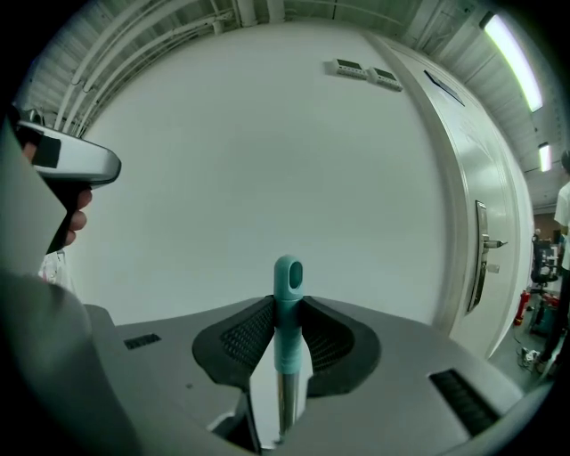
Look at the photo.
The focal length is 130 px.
<question>Camera-to-teal end cap @ x=286, y=307 range? Measure in m. Number only.</question>
<answer>0.096</answer>
<question>Camera distance of pixel x=368, y=254? Measure in m. Number only.</question>
<answer>0.195</answer>
<question>How far is pixel x=405, y=184 from where the picture was taken? Measure in m. Number only.</question>
<answer>0.200</answer>
<question>Find the real distance, not the image one, between the teal end cap @ x=286, y=307 and pixel x=368, y=254. Measure in m. Number only.</question>
<answer>0.164</answer>
<question>For this image, determine the depth of pixel x=305, y=199. Measure in m. Number only.</question>
<answer>0.202</answer>
<question>Please report the distance between the lens and pixel x=356, y=302. Measure in m. Number only.</question>
<answer>0.190</answer>
<question>how far pixel x=401, y=225 from pixel x=356, y=302
Measure in m. Number only.</question>
<answer>0.153</answer>
